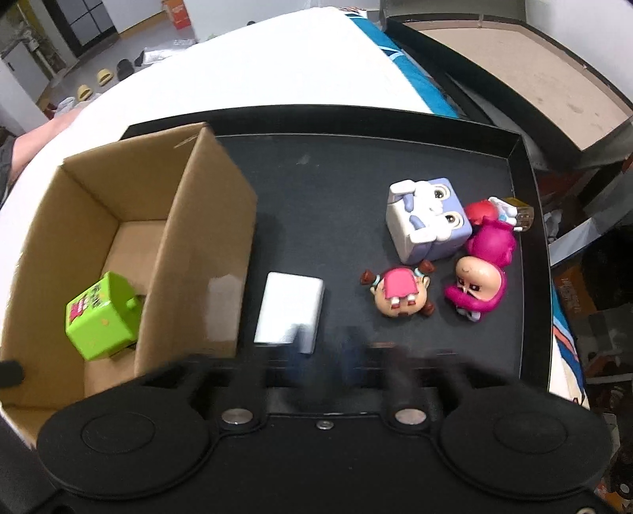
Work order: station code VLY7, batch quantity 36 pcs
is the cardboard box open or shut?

The cardboard box is open.

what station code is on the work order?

The station code is VLY7.

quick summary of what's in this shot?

A black gripper faces a dark tray holding small toys, a white block and a cardboard box with a green cube-shaped item inside.

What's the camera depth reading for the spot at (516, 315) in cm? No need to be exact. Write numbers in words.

Eighteen centimetres.

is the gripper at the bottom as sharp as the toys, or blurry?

The gripper's tips look blurry, while the toys are fairly sharp.

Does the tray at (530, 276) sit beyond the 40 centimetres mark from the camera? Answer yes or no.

No.

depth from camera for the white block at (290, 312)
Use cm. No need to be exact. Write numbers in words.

Eighteen centimetres.

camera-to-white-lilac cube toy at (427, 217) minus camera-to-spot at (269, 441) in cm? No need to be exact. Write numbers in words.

Twelve centimetres.

